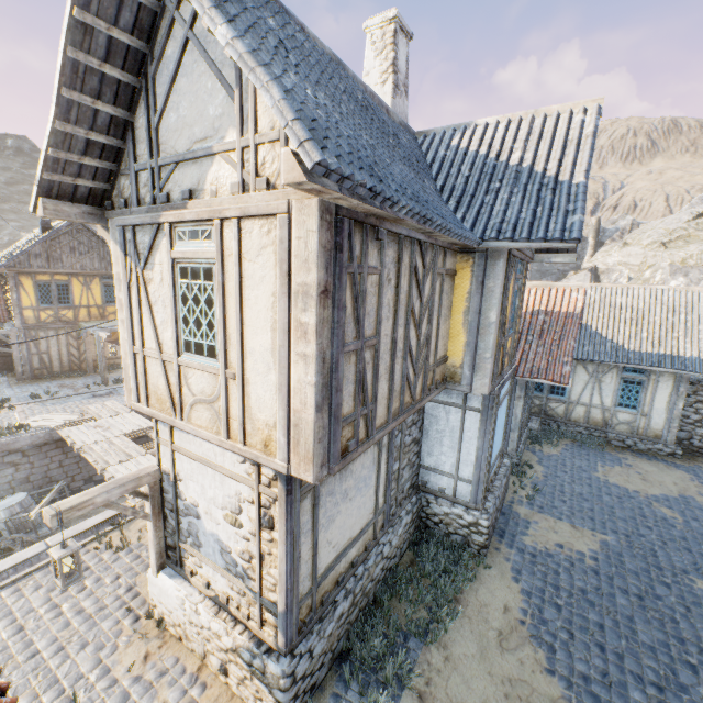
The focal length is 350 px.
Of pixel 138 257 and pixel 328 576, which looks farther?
pixel 328 576

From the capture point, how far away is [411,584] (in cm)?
741

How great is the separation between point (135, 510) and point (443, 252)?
6.86 meters

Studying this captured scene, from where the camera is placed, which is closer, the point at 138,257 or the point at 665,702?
the point at 138,257

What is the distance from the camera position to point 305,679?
511 cm

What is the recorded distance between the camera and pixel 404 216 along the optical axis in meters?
3.99

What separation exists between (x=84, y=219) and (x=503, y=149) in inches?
316

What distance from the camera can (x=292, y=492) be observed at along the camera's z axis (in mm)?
4535

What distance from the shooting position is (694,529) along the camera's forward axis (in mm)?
9492

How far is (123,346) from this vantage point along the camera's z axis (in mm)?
5746

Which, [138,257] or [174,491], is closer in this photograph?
[138,257]

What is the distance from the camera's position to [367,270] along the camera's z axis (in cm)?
411

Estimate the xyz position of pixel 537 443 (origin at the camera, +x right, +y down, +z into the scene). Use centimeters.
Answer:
(749, 369, 1415)

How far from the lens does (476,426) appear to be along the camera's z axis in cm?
807

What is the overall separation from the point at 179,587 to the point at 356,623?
316 centimetres

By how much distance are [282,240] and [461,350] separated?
4.99 meters

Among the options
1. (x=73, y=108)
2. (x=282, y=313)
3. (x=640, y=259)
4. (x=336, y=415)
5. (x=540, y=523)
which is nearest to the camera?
(x=282, y=313)

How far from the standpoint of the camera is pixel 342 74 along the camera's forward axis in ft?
19.9

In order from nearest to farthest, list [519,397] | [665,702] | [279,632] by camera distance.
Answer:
[279,632] → [665,702] → [519,397]

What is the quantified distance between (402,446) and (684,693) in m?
5.78

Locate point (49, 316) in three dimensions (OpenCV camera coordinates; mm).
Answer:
(-16821, -1930, 19609)

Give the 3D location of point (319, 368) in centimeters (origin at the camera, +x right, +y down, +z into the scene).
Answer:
(-34, 18, 370)

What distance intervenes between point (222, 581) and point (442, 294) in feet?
20.1
